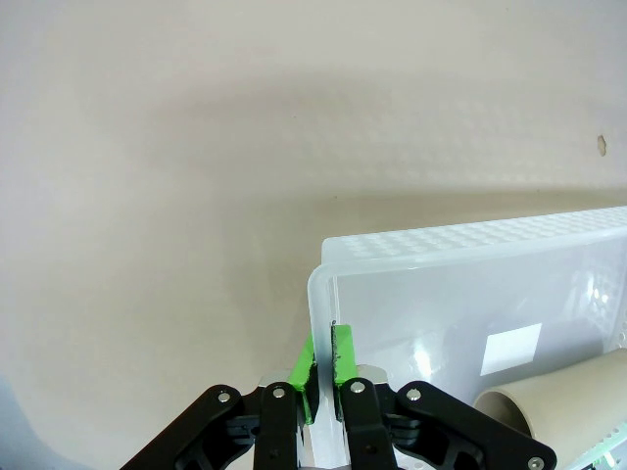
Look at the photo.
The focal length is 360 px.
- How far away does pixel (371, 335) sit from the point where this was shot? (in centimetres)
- 21.7 cm, roughly.
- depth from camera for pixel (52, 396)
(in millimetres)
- Approximately 278 mm.
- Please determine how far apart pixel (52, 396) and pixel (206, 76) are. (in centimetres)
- ~35.1 cm
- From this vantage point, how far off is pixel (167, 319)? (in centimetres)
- Around 23.9 cm.
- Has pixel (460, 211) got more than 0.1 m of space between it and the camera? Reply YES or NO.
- YES
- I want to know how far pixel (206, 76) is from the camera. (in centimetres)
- Maybe 19.1 cm.
